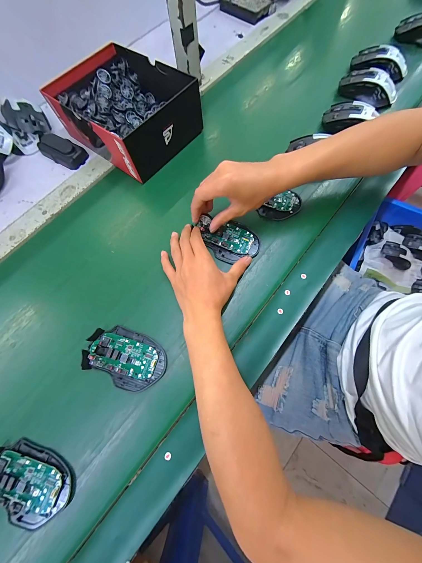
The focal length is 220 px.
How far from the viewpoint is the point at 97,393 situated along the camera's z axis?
305 mm

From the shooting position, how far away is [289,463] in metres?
0.864

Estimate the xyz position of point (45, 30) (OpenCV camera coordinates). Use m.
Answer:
(-0.475, -0.719, 0.633)

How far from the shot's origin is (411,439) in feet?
0.949

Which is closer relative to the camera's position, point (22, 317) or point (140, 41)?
point (22, 317)

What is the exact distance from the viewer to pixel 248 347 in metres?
0.319

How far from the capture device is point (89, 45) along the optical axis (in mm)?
671

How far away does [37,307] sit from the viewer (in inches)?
13.82

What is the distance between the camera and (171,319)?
337 millimetres

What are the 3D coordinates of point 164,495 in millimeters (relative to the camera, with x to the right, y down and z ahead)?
(-54, 249, 257)

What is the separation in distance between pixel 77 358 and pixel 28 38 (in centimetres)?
94.5

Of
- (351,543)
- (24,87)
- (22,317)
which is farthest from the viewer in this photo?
(24,87)

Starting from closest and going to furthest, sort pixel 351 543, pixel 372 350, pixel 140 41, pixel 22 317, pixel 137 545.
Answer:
pixel 351 543 → pixel 137 545 → pixel 22 317 → pixel 372 350 → pixel 140 41

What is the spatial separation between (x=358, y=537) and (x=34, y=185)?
68.1cm

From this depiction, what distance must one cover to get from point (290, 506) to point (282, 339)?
173 mm

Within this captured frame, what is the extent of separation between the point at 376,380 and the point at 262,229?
12.16 inches

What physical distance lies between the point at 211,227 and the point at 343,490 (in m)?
1.099

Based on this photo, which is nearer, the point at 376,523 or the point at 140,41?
the point at 376,523

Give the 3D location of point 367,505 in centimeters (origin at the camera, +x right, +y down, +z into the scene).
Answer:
(56.2, 80.4, 79.4)

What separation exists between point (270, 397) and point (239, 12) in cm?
98.9

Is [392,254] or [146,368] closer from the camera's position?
[146,368]

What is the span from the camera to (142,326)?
33.2cm

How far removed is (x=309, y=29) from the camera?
68.1 centimetres
